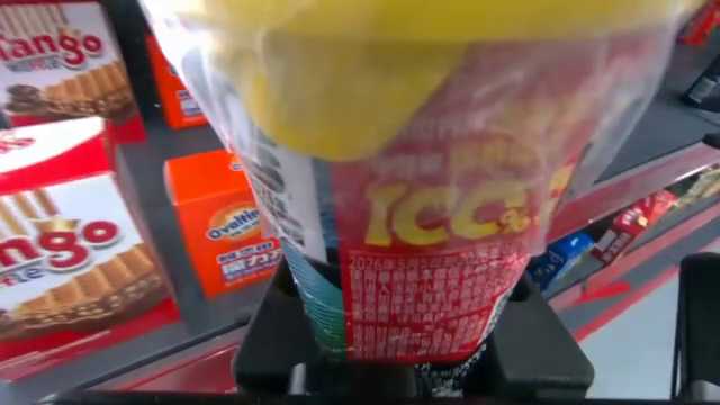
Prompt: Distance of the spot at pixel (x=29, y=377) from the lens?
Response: The spot at pixel (x=29, y=377) sits about 212 mm away.

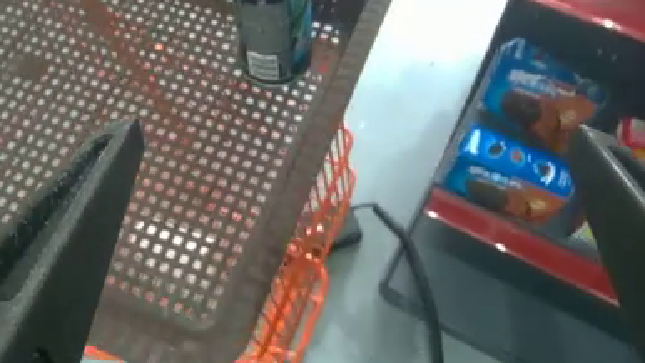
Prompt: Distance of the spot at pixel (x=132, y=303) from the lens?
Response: The spot at pixel (x=132, y=303) sits about 361 mm away.

